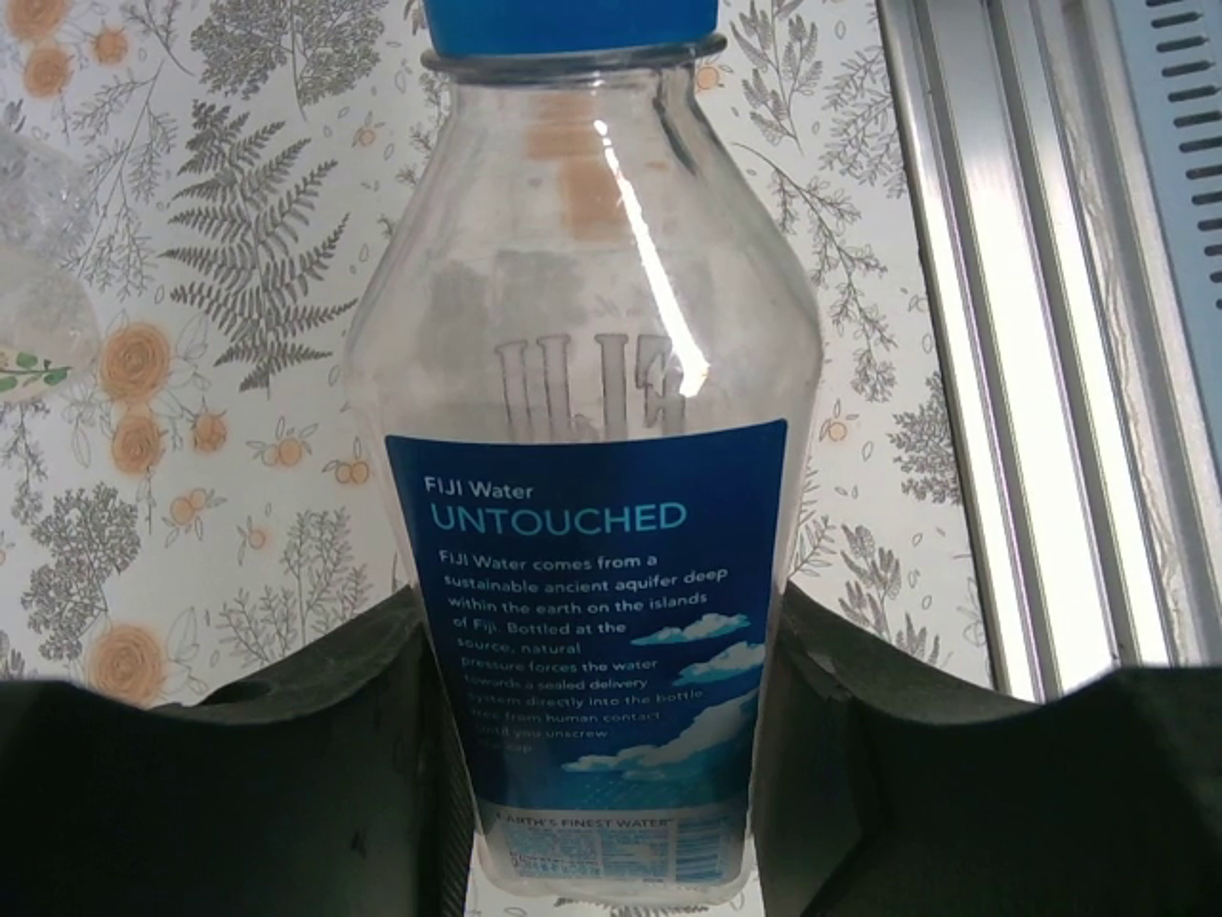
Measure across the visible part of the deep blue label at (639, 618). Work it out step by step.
True size ≈ 4.0 cm
Edges: (430, 627), (766, 613)
Size in the image = √((766 − 430)² + (627 − 613)²) = 336 px
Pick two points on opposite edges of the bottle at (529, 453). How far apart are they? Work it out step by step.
True size ≈ 4.6 cm
Edges: (377, 453), (804, 453)
Size in the image = 804 − 377 = 427 px
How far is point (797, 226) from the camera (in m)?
0.32
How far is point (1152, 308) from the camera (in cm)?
29.5
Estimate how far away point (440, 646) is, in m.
0.09
